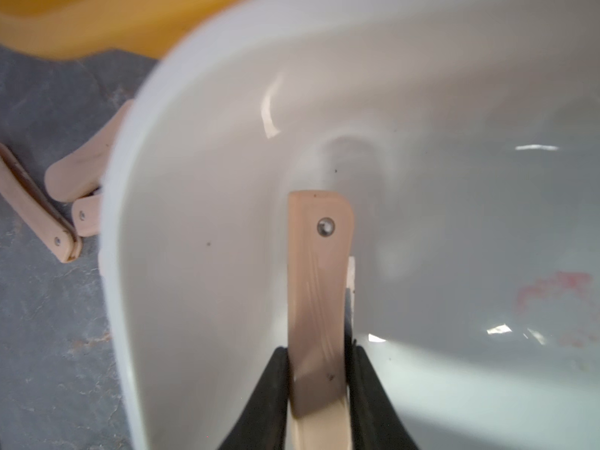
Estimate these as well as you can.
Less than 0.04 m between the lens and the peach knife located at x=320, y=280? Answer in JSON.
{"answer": false}
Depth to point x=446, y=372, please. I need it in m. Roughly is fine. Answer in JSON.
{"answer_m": 0.09}
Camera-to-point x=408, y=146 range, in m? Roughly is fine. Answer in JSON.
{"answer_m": 0.09}
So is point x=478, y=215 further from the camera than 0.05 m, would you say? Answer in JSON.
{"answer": true}
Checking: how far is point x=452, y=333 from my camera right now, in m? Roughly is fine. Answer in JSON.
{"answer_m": 0.09}
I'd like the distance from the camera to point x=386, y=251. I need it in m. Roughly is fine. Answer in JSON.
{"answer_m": 0.09}
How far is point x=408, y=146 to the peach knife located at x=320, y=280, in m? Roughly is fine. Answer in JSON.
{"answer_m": 0.05}
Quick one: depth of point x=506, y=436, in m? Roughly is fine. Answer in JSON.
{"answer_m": 0.09}
